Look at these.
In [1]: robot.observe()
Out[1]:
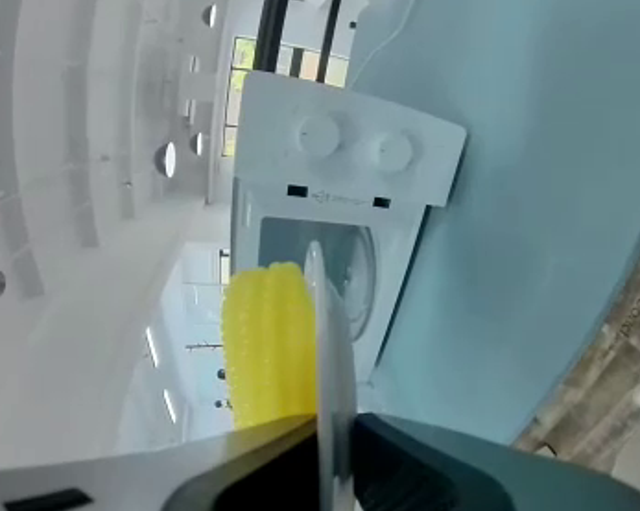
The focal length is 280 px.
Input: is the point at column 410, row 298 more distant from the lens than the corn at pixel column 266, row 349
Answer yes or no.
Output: Yes
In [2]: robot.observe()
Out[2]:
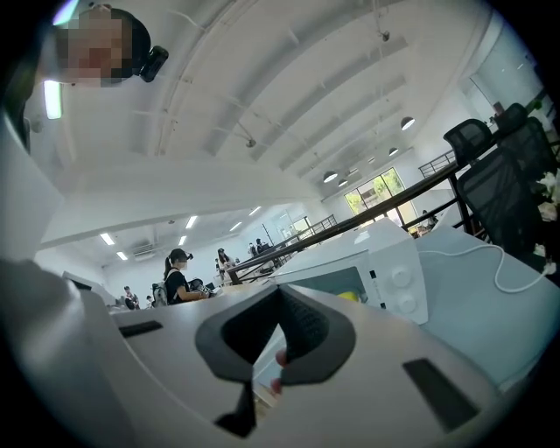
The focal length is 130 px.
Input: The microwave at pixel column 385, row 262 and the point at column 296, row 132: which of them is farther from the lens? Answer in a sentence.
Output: Depth comparison of the microwave at pixel column 385, row 262 and the point at column 296, row 132: the farther is the point at column 296, row 132.
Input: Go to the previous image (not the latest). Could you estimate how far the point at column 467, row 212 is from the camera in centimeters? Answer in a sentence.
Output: The point at column 467, row 212 appears at a camera distance of 29.6cm.
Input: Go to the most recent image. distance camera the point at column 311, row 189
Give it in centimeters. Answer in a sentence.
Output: The picture puts the point at column 311, row 189 at a depth of 628.5cm.
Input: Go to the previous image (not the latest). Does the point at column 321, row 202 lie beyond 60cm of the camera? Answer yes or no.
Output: No
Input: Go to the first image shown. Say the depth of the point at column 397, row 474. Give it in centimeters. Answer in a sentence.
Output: The range from the camera to the point at column 397, row 474 is 6.9cm.
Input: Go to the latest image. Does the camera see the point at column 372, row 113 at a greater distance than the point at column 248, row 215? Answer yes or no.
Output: No
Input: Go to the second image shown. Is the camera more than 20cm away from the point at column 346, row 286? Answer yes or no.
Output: Yes
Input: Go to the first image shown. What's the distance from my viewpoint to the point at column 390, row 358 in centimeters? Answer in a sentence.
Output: The point at column 390, row 358 has a depth from the camera of 43.7cm.
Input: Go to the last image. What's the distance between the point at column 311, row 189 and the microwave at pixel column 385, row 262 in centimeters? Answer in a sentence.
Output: The estimated distance from the microwave at pixel column 385, row 262 to the point at column 311, row 189 is 641.1cm.
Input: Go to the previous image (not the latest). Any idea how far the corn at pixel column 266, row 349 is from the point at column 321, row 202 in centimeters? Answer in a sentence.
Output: The segment joining the corn at pixel column 266, row 349 and the point at column 321, row 202 has a length of 23.4cm.
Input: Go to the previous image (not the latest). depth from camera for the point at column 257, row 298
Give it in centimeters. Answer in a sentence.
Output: Measured from the camera, the point at column 257, row 298 is 11.1cm away.
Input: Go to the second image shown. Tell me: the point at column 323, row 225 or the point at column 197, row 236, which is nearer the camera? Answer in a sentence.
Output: Measured from the camera, the closer of the point at column 323, row 225 and the point at column 197, row 236 is the point at column 197, row 236.
